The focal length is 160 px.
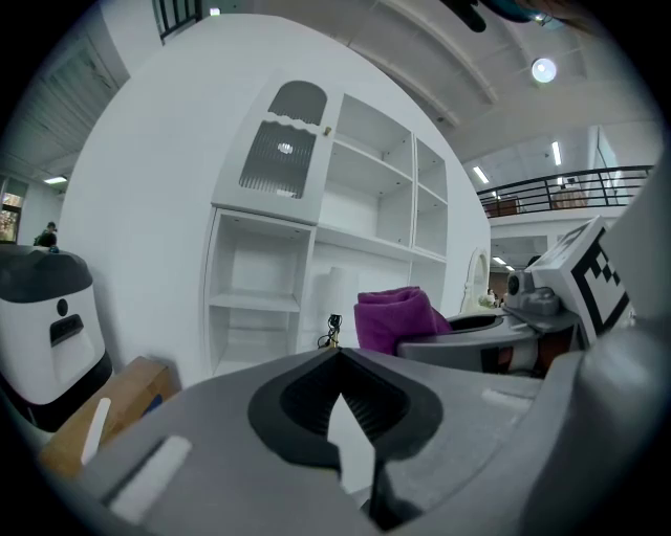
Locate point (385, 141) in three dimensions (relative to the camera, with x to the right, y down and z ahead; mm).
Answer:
(259, -704, 712)

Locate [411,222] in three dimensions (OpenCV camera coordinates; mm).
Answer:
(306, -197, 613)

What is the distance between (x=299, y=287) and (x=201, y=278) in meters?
0.285

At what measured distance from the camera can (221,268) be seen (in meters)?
0.432

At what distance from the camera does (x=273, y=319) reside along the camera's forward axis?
64.4 cm

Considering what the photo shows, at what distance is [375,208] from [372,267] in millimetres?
323

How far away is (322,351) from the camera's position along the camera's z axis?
10.4 cm

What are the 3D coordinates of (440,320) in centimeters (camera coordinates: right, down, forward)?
(9.5, 4.7, 12.7)

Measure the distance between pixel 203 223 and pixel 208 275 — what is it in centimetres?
33.3

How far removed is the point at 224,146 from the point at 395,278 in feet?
3.680

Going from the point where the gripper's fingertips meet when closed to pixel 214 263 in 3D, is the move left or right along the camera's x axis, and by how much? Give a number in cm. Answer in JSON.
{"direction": "left", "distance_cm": 34.1}

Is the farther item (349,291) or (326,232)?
(349,291)

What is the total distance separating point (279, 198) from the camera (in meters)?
0.393

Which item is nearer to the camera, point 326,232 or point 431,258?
point 326,232

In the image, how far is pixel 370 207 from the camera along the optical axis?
2.660ft

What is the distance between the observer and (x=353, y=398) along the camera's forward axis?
0.281ft

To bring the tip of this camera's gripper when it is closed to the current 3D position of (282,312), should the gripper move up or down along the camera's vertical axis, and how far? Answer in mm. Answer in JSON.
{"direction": "down", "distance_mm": 135}

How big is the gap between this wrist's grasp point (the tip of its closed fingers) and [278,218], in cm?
39.7

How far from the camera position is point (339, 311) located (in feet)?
1.835

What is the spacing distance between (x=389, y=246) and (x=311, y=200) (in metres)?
0.337

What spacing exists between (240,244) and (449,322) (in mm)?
689

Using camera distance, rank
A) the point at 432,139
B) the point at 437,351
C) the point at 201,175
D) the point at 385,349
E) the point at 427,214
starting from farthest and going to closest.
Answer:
1. the point at 432,139
2. the point at 427,214
3. the point at 201,175
4. the point at 385,349
5. the point at 437,351

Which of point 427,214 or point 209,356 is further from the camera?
point 427,214

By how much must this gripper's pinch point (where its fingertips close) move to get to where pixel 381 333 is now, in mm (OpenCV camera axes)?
(28, 0, 15)

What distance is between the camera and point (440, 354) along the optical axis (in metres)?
0.089

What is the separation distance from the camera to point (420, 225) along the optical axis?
884mm

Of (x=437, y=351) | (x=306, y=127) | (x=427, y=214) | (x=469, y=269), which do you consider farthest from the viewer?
(x=469, y=269)
